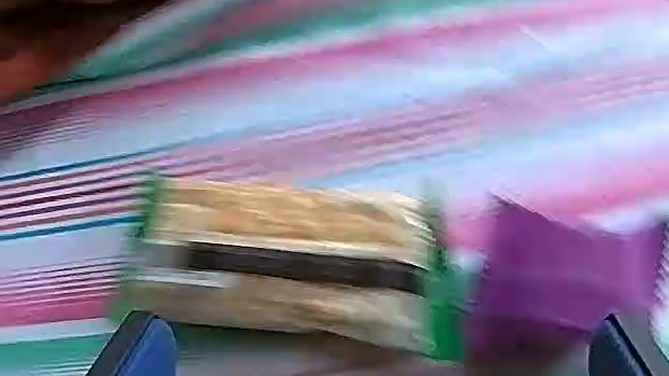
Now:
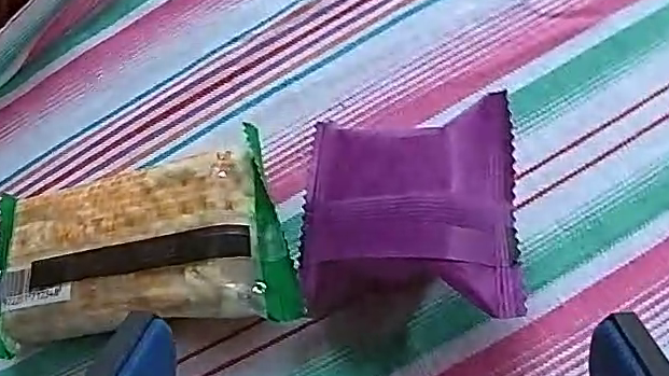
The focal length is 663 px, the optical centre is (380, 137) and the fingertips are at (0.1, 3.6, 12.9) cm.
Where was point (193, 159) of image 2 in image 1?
[369, 194]
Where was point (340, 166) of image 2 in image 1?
[521, 240]
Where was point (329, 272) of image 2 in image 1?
[496, 327]
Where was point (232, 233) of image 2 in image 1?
[412, 272]
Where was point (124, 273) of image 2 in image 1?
[292, 278]
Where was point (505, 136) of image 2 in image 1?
[662, 252]
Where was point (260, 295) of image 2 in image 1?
[419, 332]
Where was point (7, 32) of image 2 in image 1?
[173, 12]
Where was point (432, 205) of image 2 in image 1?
[608, 291]
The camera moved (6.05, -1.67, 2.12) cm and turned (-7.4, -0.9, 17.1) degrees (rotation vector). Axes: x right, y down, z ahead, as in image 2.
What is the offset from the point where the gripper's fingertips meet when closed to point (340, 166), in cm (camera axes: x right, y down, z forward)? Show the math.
Same point in image 1: (521, 240)
Lens distortion: small
Corrected for the turn = (521, 240) rotated by (7.4, 0.9, -17.1) degrees = (542, 108)
Disparity in x = 542 - 340 = 202 px
Pixels from centre = 542 - 380 = 162 px
Depth = (focal length * move right - pixels from centre * move ahead) / disparity = (663 * 6.05 - 162 * 2.12) / 202 = (4011.15 - 343.44) / 202 = 3667.71 / 202 = 18.2 cm
Right of the camera = (x - centre x) * depth / focal length = (340 - 380) * 18.2 / 663 = -1.1 cm
Down from the camera = (y - centre y) * depth / focal length = (166 - 137) * 18.2 / 663 = 0.8 cm
From the fingertips = (right, down, depth) - fingertips = (-1.1, 0.8, 18.2) - (0.1, 3.6, 12.9) = (-1.2, -2.8, 5.3) cm
Between the fingers? no
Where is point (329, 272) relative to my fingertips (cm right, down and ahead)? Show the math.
Same point in image 1: (496, 327)
Lens distortion: small
Corrected for the turn = (496, 327) rotated by (7.4, 0.9, -17.1) degrees = (541, 196)
Disparity in x = 541 - 329 = 212 px
Pixels from centre = 541 - 380 = 161 px
Depth = (focal length * move right - pixels from centre * move ahead) / disparity = (663 * 6.05 - 161 * 2.12) / 212 = (4011.15 - 341.32) / 212 = 3669.83 / 212 = 17.3 cm
Right of the camera = (x - centre x) * depth / focal length = (329 - 380) * 17.3 / 663 = -1.3 cm
Down from the camera = (y - centre y) * depth / focal length = (272 - 137) * 17.3 / 663 = 3.5 cm
From the fingertips = (right, down, depth) - fingertips = (-1.3, 3.5, 17.3) - (0.1, 3.6, 12.9) = (-1.4, -0.1, 4.4) cm
Between the fingers? no
